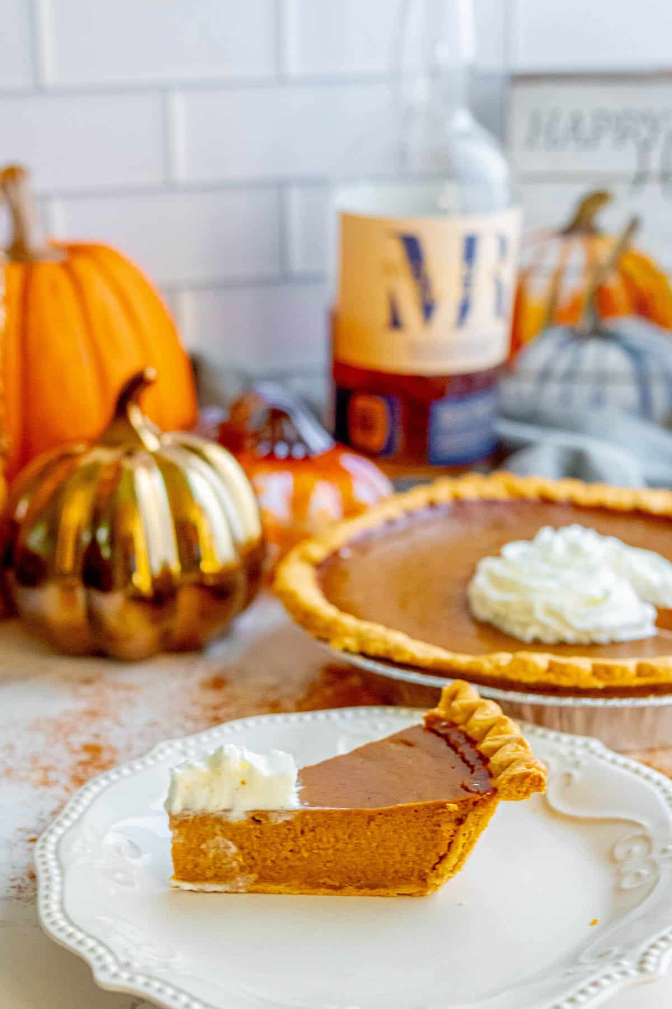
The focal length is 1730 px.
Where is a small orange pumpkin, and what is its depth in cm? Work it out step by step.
Pixel: (297, 467)
Opposite edges: (237, 401), (344, 518)
Span in the image = sqrt((344 - 237)^2 + (518 - 401)^2) = 159 px
Real span ≈ 7.4 cm
Depth = focal length * real span / span in the image = 1730 * 7.4 / 159 = 80.5 cm
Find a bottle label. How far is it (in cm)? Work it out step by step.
Pixel: (426, 292)
Opposite edges: (336, 317), (515, 268)
Span in the image = sqrt((515 - 336)^2 + (317 - 268)^2) = 186 px
Real span ≈ 9.1 cm
Depth = focal length * real span / span in the image = 1730 * 9.1 / 186 = 84.6 cm
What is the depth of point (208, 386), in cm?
91.5
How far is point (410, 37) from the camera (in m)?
0.893
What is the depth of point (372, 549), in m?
0.729
